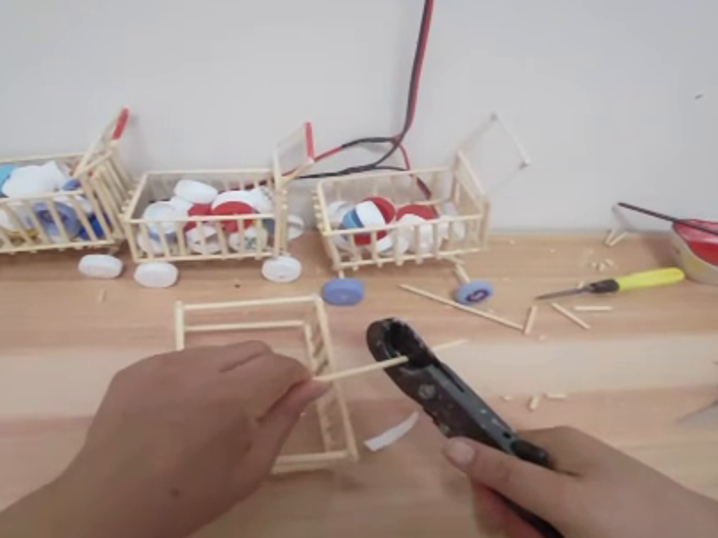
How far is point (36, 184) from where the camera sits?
1.268 ft

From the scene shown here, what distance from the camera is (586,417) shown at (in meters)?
0.409

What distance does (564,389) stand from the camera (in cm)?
42.6

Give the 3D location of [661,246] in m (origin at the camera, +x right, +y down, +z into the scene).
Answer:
(0.305, -0.033, 0.592)

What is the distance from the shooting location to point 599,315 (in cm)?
49.5

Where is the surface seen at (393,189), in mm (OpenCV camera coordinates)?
(29, -93, 483)

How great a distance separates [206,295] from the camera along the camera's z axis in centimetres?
45.4

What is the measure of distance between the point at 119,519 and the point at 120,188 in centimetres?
29.0

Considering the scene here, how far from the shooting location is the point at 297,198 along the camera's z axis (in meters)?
0.490

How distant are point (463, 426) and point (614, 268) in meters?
0.322

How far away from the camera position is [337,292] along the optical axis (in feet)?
1.480

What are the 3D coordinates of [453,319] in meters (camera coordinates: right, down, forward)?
(0.073, 0.051, 0.463)

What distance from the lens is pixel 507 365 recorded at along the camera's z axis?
17.11 inches

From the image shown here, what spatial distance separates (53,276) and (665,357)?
485mm

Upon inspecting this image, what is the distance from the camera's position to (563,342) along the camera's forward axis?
463 millimetres
